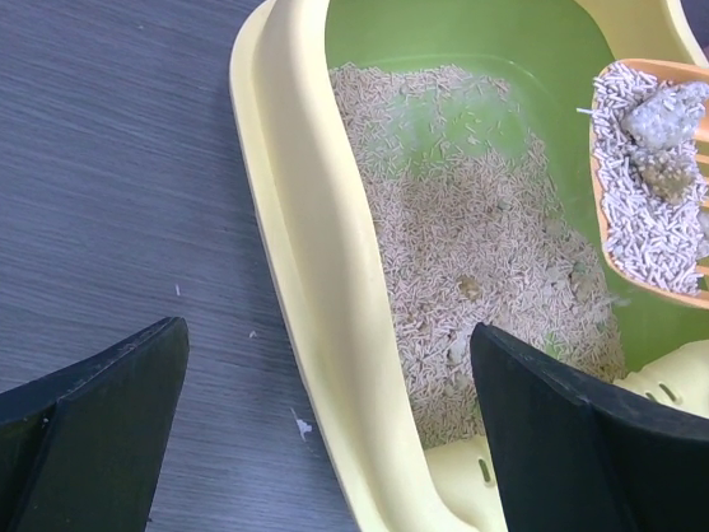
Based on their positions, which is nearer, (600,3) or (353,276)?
(353,276)

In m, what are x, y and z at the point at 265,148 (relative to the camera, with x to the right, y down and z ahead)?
(-0.047, -0.062, 0.260)

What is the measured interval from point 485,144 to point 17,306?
0.345 metres

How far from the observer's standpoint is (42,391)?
0.280ft

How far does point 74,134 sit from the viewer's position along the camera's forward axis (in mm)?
320

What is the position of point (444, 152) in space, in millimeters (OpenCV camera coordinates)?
(68, -86, 381)

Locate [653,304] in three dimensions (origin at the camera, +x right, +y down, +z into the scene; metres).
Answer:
(0.222, 0.029, 0.375)

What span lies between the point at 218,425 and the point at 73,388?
236 mm

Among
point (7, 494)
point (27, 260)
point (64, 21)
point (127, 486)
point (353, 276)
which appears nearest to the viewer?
point (7, 494)

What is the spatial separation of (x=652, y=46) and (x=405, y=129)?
168mm

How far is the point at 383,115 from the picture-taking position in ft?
1.206

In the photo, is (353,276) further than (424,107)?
No

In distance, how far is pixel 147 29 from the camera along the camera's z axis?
1.146ft

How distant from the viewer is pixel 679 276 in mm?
201

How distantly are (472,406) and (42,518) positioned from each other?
0.306 metres

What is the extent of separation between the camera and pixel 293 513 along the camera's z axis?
0.307m

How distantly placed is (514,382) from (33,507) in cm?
9.6

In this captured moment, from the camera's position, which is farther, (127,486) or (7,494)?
(127,486)

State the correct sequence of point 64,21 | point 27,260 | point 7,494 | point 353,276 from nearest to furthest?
point 7,494, point 353,276, point 27,260, point 64,21

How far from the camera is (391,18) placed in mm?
337

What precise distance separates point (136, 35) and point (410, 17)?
0.192m

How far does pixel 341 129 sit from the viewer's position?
0.705ft

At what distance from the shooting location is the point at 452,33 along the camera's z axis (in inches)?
14.60
